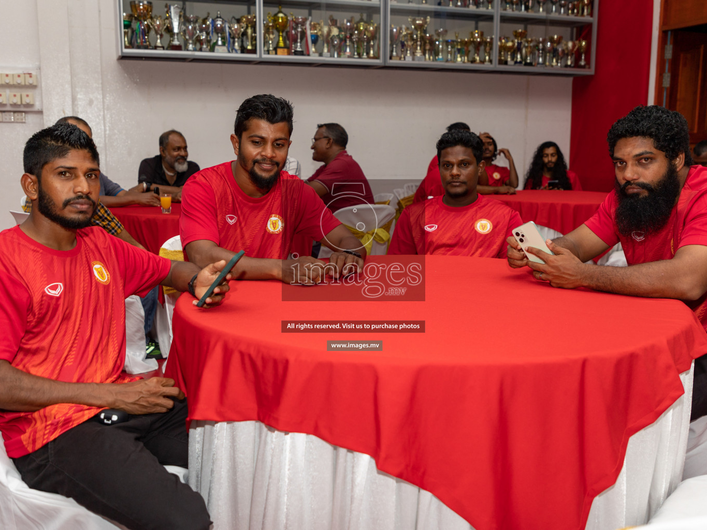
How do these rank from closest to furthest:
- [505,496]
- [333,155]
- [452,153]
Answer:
[505,496], [452,153], [333,155]

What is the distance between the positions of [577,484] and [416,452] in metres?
0.34

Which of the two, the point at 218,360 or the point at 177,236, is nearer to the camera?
the point at 218,360

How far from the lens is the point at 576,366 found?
119cm

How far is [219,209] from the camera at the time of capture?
2.32m

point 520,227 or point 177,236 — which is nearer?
point 520,227

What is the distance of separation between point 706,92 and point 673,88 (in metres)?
0.35

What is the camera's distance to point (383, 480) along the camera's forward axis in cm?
122

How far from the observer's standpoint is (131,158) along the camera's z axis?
225 inches

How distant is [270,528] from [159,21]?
510 cm

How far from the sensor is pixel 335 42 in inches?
226

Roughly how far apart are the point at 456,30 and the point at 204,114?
2.72 meters

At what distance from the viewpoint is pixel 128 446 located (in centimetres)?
136

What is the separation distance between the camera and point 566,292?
5.88ft

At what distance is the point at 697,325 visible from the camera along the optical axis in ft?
5.18

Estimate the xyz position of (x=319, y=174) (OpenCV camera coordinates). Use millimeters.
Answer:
(-272, -733, 4777)

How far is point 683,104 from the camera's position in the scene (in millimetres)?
5865

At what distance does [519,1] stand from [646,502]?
5925 mm

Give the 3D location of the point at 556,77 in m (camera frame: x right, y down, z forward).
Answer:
(2.37, -2.19, 6.92)

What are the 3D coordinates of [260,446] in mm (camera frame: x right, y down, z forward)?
(-210, 411, 1341)

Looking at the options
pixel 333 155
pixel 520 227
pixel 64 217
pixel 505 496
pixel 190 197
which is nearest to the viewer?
pixel 505 496

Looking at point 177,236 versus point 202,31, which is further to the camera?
point 202,31

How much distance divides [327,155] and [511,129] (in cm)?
265
